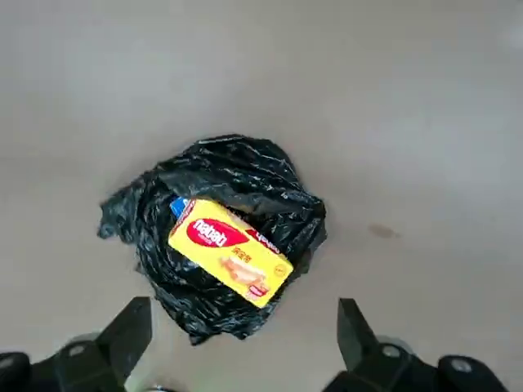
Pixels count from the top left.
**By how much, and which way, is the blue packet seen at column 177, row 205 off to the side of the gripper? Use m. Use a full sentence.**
To be in line with the blue packet seen at column 177, row 205, the fingertips should slide 0.144m to the left.

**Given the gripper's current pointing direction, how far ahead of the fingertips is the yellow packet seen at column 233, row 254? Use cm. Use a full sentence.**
Only counting the approach direction, the yellow packet seen at column 233, row 254 is forward of the fingertip plane by 36.8cm.

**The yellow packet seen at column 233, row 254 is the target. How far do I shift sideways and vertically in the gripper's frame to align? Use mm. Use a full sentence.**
To line the gripper up with the yellow packet seen at column 233, row 254 in its own frame, it should move 48mm to the left and 87mm down.

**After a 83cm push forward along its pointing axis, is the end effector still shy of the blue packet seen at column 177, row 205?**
nope

